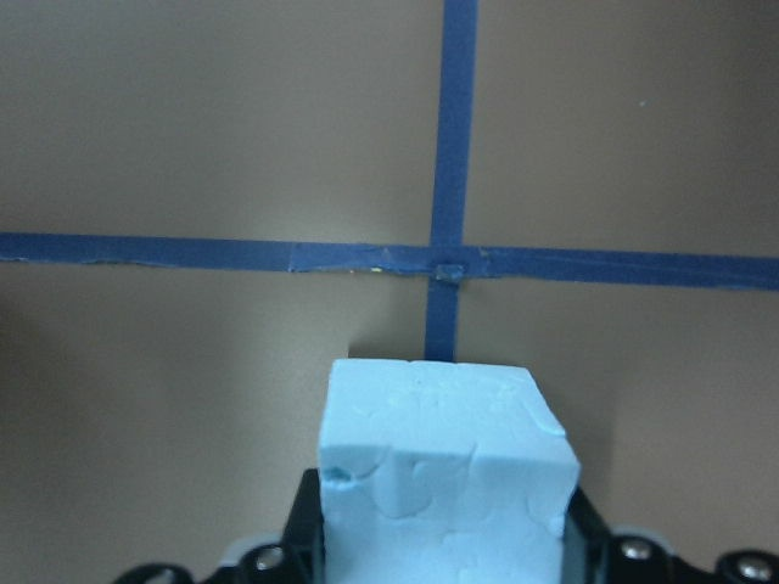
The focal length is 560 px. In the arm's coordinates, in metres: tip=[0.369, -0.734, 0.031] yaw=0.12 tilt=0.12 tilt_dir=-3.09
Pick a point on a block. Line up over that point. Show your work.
Block: at (450, 465)
Where the gripper would land: (434, 499)
Offset right in the image ≈ 0.006 m
Offset up in the image ≈ 0.022 m
Image right, in the arm's axes = (cos(yaw), sin(yaw)) = (cos(0.12), sin(0.12)) = (0.993, 0.120)
Image up, in the arm's axes = (-sin(yaw), cos(yaw)) = (-0.120, 0.993)
Move = offset right · image right + offset up · image up = 0.006 · (0.993, 0.120) + 0.022 · (-0.120, 0.993) = (0.003, 0.023) m
Target = tip + move = (0.369, -0.734) + (0.003, 0.023) = (0.372, -0.711) m
Distance to move = √(0.003² + 0.023²) = 0.023 m
Lined up to begin with (within 0.02 m)? 0.023 ≥ 0.02, so no
